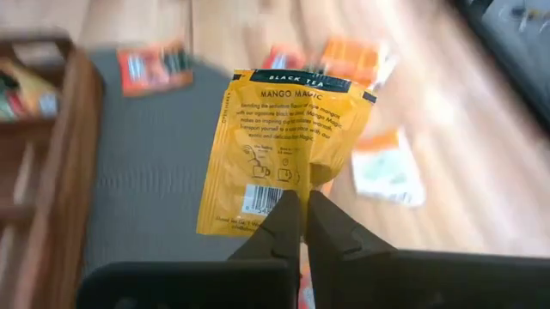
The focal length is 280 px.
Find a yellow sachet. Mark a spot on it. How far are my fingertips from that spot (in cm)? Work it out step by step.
Where the fingertips would meet: pixel (299, 203), depth ≈ 10.9 cm
Yellow sachet: pixel (295, 112), depth ≈ 11.0 cm
Ahead = object depth - fingertip depth = 11.0 - 10.9 = 0.1 cm
Right of the fingertips ≈ -0.1 cm
Down from the fingertips ≈ -3.6 cm
Straight-line distance = √(ahead² + right² + down²) = √(0.1² + (-0.1)² + (-3.6)²) = 3.6 cm
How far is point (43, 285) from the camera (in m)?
0.176
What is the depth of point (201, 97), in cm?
30.8
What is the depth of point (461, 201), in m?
0.272
